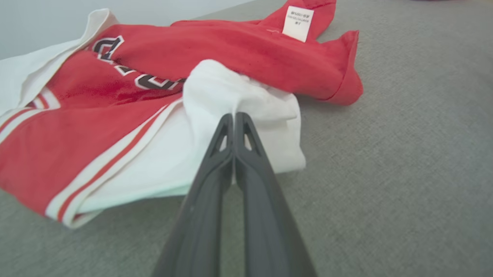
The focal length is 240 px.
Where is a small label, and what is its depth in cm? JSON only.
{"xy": [299, 16], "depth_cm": 23.4}
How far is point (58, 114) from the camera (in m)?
0.150
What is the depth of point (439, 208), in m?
0.145
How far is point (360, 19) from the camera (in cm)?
31.6
